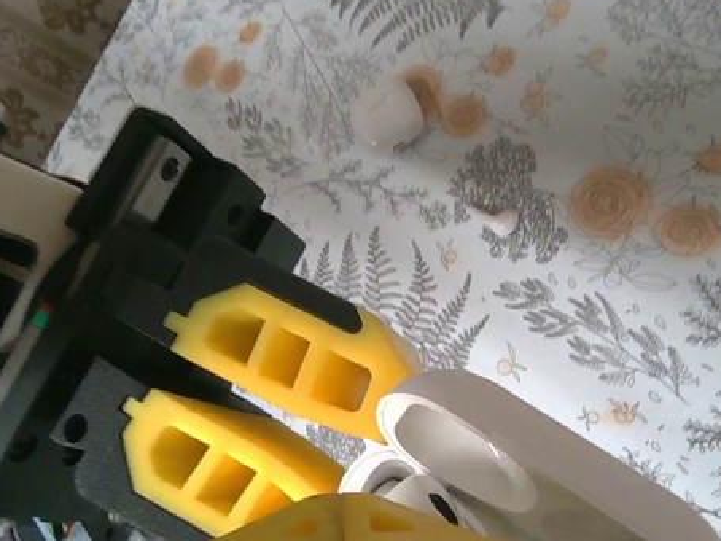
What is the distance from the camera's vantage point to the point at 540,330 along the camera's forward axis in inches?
13.43

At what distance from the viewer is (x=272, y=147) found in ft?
1.536

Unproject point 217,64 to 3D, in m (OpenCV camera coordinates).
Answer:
(-0.121, -0.174, 0.522)

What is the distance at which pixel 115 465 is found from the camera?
0.400 feet

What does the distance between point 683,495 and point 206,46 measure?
0.478 metres

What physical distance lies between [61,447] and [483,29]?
0.360 m

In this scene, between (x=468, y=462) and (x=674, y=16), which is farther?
(x=674, y=16)

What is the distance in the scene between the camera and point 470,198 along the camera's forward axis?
14.95 inches

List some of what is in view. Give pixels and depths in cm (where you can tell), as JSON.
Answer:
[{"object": "white earbud", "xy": [422, 497]}, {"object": "flowered worktop", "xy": [712, 96], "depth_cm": 32.7}]

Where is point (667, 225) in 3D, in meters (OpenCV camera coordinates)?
(0.156, -0.023, 0.323)

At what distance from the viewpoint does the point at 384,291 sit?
39.4cm

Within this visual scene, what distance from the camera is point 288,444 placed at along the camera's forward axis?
0.132m

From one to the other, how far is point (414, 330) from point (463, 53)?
0.594ft

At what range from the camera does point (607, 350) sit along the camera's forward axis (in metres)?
0.322

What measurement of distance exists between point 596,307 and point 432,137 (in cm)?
14.9

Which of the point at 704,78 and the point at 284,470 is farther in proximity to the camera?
the point at 704,78

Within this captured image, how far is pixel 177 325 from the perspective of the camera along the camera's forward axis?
0.125 meters

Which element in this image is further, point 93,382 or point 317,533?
point 93,382
